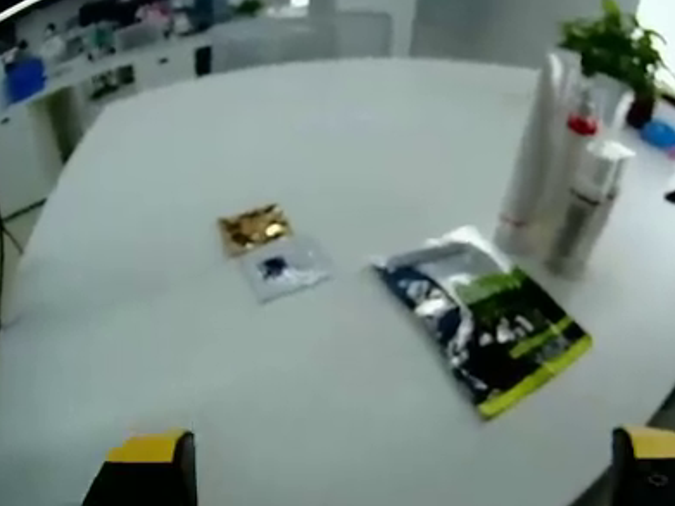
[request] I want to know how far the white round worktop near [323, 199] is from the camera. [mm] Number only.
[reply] 376
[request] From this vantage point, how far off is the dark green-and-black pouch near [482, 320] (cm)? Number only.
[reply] 24.5
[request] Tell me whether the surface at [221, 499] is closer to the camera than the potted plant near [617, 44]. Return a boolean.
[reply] True
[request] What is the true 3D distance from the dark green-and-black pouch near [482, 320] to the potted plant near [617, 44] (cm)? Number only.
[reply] 102.9
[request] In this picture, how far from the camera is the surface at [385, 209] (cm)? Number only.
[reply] 36.1
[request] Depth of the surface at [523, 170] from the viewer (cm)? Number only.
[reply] 26.1
